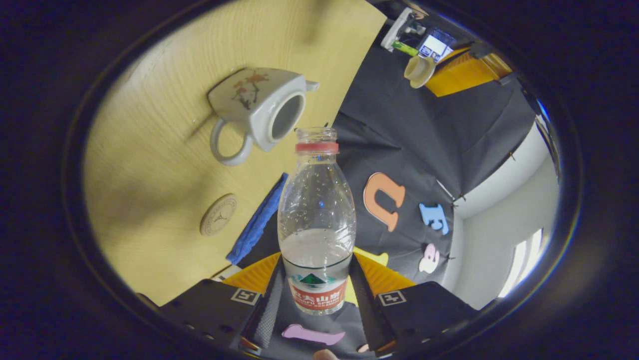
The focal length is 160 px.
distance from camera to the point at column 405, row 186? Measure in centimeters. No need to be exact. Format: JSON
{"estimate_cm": 101}
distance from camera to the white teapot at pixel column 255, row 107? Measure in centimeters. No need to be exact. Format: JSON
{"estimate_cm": 11}
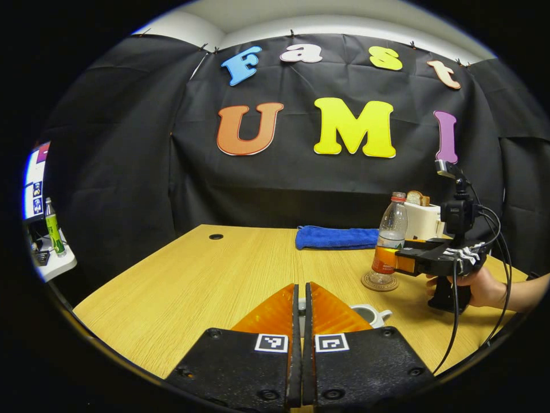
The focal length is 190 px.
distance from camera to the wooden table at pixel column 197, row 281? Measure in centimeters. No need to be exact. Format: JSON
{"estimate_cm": 34}
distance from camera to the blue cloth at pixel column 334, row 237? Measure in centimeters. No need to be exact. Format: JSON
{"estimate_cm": 56}
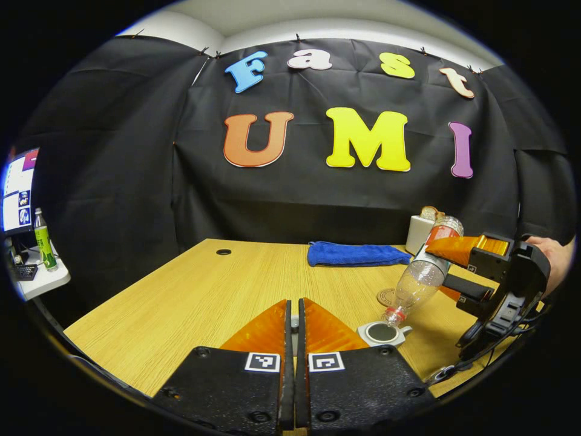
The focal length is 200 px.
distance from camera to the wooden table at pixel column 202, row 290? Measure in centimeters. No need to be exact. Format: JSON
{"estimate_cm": 36}
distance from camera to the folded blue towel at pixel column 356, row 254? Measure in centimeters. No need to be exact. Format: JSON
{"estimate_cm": 58}
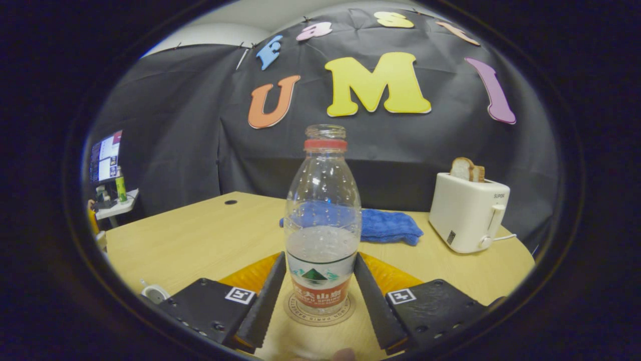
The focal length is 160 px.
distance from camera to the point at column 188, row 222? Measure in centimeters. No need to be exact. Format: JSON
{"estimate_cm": 39}
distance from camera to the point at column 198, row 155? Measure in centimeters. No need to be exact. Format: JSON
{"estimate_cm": 81}
